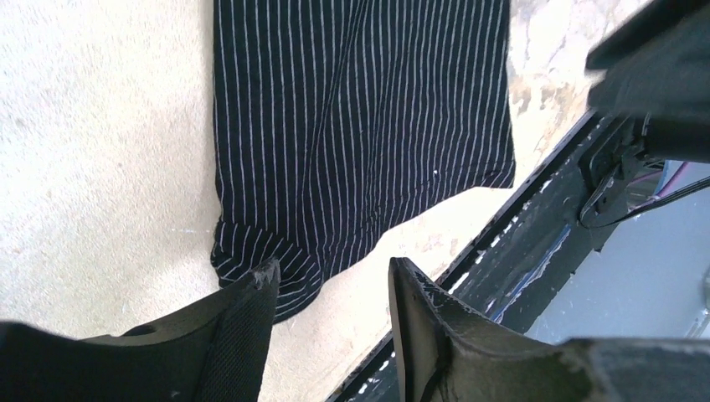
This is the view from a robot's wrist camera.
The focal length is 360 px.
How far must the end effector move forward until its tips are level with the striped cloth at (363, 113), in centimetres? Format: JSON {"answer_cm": 8.3}
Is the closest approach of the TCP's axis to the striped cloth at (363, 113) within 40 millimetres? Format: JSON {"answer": true}
